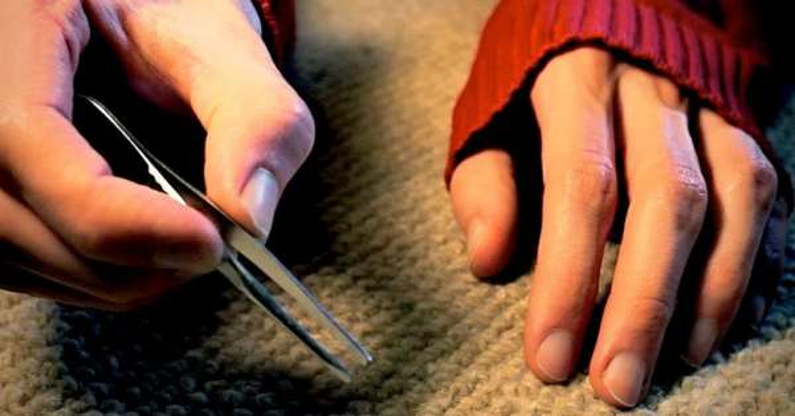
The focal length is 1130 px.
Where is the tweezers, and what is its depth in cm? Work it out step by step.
Location: (253, 257)
Edge pixels: (84, 96), (351, 376)
Size in pixels = √((351 − 84)² + (376 − 96)²) = 387 px
Actual size ≈ 8.8 cm
Distance = focal length × actual size / size in pixels = 1130 × 8.8 / 387 = 25.7 cm
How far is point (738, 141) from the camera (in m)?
0.34
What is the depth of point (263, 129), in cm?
26.2
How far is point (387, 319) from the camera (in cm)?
31.7
